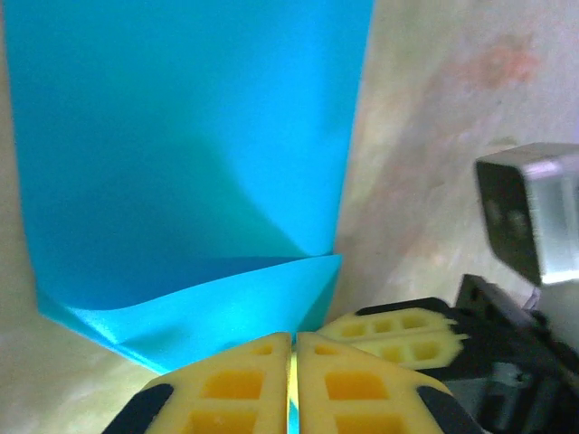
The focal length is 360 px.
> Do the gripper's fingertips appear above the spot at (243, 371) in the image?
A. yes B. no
A
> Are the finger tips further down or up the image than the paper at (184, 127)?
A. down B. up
A
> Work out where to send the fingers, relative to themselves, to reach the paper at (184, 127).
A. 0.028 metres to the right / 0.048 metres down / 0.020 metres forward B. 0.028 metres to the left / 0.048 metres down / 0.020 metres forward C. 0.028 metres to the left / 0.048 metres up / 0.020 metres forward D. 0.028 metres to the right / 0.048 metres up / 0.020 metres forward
C
